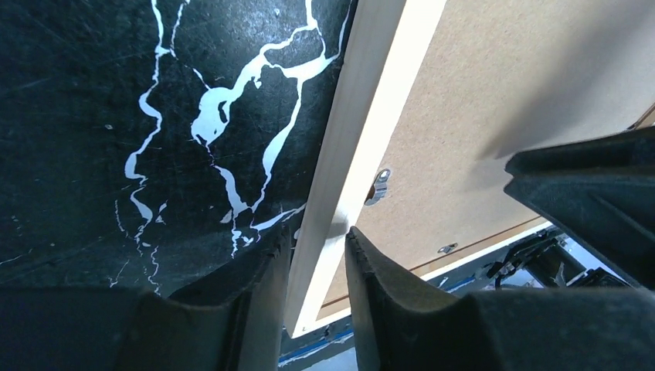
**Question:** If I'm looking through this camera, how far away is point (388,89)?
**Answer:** 10.8 centimeters.

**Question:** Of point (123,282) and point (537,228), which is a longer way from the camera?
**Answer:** Point (537,228).

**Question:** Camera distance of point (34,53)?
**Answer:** 7.3 centimeters.

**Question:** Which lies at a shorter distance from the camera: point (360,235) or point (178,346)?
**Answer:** Point (178,346).

